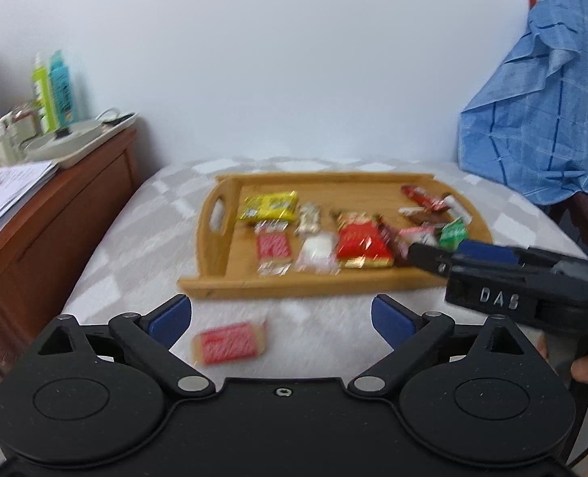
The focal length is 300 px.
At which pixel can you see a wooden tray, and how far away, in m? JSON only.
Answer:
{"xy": [220, 267], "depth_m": 0.311}

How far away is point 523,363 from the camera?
0.06 meters

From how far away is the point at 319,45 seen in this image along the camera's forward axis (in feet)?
1.81

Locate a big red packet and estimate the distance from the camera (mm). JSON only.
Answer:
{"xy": [361, 239], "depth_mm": 312}

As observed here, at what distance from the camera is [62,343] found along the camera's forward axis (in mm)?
73

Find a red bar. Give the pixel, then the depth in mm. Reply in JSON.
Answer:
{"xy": [422, 198], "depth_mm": 422}

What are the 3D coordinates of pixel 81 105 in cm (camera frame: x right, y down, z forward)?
(-53.3, -32.9, 56.0)

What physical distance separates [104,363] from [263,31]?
2.174 ft

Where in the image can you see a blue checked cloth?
[534, 119]

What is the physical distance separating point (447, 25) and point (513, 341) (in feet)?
2.50

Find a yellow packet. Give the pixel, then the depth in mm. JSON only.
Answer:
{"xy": [271, 205], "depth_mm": 388}

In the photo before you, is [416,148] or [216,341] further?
[416,148]

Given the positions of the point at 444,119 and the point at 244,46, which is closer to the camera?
the point at 244,46

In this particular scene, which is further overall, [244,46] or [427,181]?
[244,46]

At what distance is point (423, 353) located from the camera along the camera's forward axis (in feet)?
0.24

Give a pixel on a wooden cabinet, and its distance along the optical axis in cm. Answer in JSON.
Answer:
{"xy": [43, 228], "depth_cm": 28.8}

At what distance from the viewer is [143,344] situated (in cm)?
7.5

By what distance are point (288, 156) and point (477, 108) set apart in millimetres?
520

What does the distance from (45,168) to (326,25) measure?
60.4cm

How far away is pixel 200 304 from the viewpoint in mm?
291

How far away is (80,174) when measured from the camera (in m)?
0.37

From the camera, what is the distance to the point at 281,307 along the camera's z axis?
287mm

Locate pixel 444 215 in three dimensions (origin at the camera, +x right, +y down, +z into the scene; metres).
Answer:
(0.216, -0.031, 0.394)
